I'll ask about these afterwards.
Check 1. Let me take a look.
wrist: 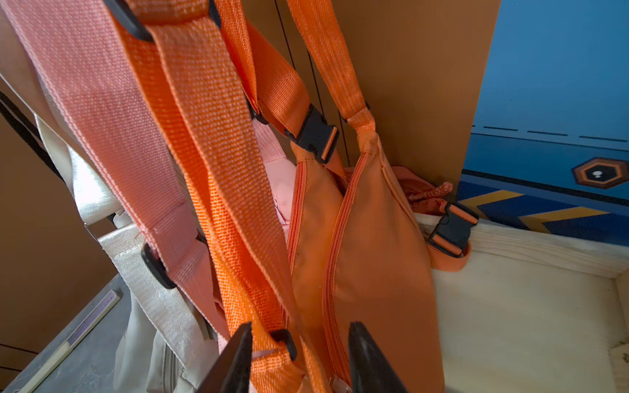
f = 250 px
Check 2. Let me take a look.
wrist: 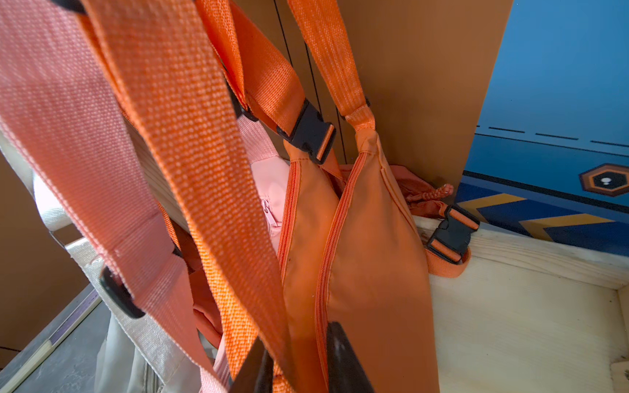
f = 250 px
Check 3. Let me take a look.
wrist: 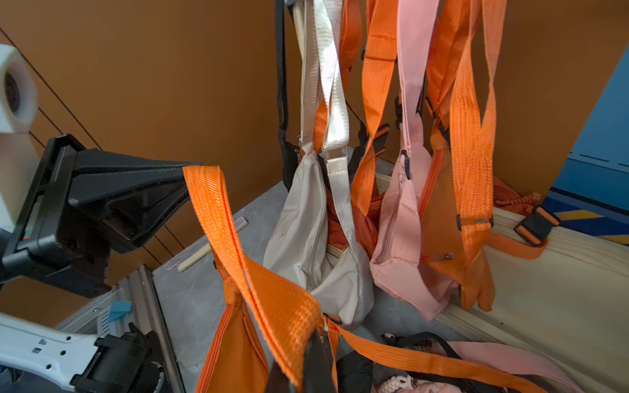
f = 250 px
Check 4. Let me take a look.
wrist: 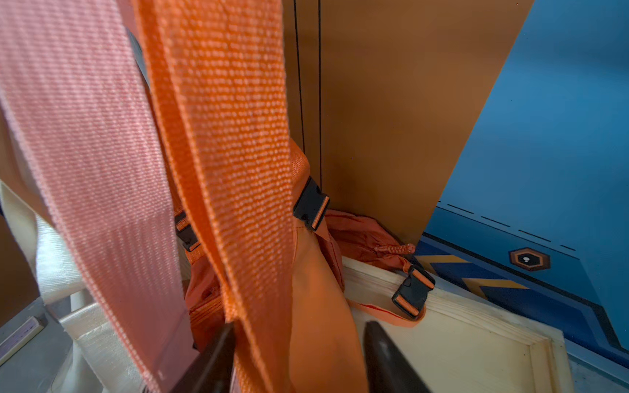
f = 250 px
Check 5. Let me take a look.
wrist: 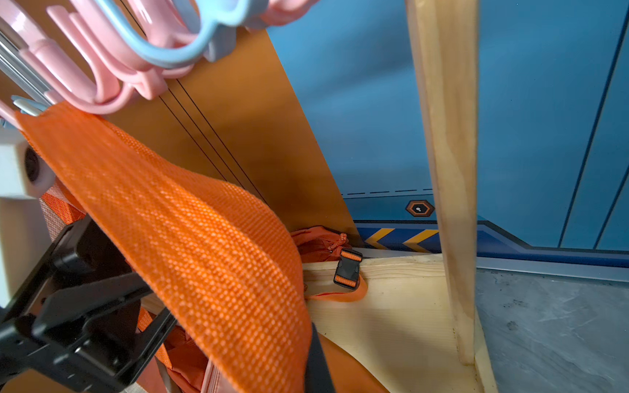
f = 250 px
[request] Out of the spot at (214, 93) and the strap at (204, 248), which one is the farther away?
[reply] The spot at (214, 93)
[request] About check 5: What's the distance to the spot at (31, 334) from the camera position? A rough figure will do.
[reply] 112 mm
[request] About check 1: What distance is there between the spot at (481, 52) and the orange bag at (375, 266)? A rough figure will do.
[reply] 253 mm
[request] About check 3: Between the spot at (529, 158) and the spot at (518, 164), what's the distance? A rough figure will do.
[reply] 23 mm
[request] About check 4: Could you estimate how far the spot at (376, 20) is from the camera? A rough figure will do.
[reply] 277 mm
